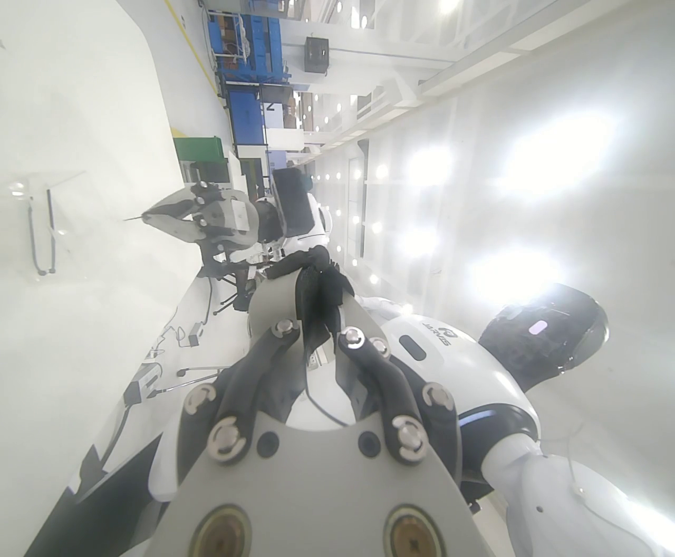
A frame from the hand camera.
Operator: Range to the point at (58, 391), in cm?
Robot: ~25.0 centimetres.
Operator: What's the range from the camera to the point at (110, 307), in cm?
Robot: ~34.3 centimetres.
Operator: In terms of depth, which comes first from the camera: the point at (276, 407) or the point at (330, 448)?
Robot: The point at (330, 448).
